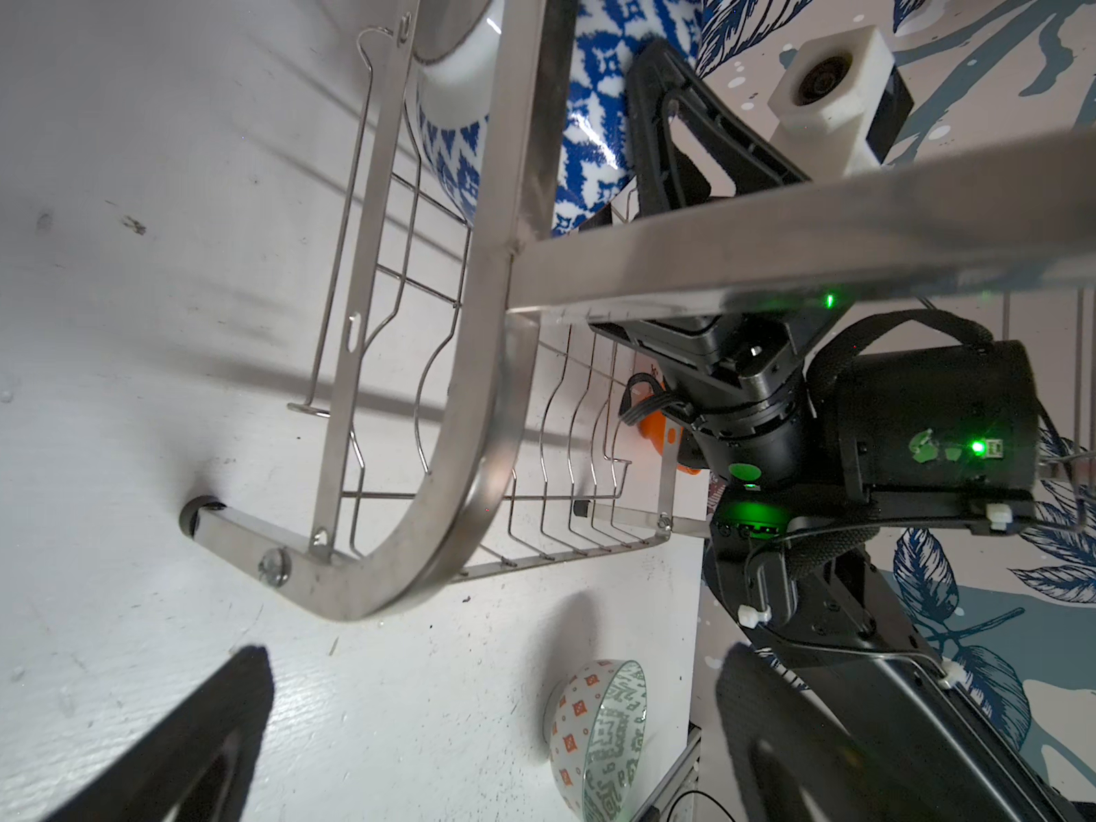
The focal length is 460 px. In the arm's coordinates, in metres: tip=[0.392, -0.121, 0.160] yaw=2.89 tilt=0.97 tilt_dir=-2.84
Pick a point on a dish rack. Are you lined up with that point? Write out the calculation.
Dish rack: at (1026, 215)
Where the gripper would land if lowered straight down: (203, 534)
Offset right in the image ≈ -0.001 m
Offset up in the image ≈ 0.069 m
Image right, in the arm's axes = (cos(yaw), sin(yaw)) = (cos(2.89), sin(2.89)) = (-0.969, 0.249)
Image up, in the arm's axes = (-sin(yaw), cos(yaw)) = (-0.249, -0.969)
Move = offset right × image right + offset up × image up = -0.001 × (-0.969, 0.249) + 0.069 × (-0.249, -0.969) = (-0.016, -0.067) m
New position = tip + move = (0.392, -0.121) + (-0.016, -0.067) = (0.376, -0.188) m
Distance to move = √((-0.016)² + (-0.067)²) = 0.069 m
Lined up (within 0.02 m)? 0.069 ≥ 0.02, so no
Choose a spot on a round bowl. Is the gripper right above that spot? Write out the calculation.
Round bowl: at (606, 49)
Where the gripper would land if lowered straight down: (203, 534)
Offset right in the image ≈ 0.057 m
Offset up in the image ≈ 0.146 m
Image right, in the arm's axes = (cos(yaw), sin(yaw)) = (cos(2.89), sin(2.89)) = (-0.969, 0.249)
Image up, in the arm's axes = (-sin(yaw), cos(yaw)) = (-0.249, -0.969)
Move = offset right × image right + offset up × image up = 0.057 × (-0.969, 0.249) + 0.146 × (-0.249, -0.969) = (-0.092, -0.127) m
New position = tip + move = (0.392, -0.121) + (-0.092, -0.127) = (0.300, -0.248) m
Distance to move = √((-0.092)² + (-0.127)²) = 0.157 m
Lined up (within 0.02 m)? 0.157 ≥ 0.02, so no
